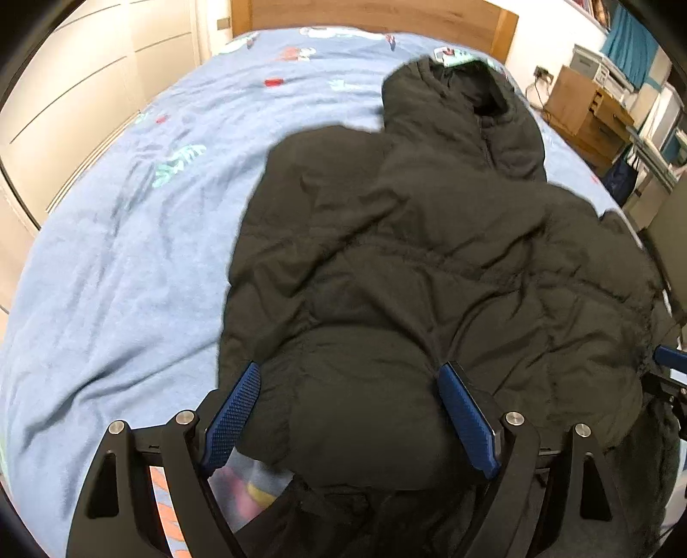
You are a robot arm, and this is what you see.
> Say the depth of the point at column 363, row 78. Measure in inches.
19.0 inches.
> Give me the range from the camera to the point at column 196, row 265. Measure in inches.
7.7 inches.
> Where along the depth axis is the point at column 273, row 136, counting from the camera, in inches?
11.7 inches.
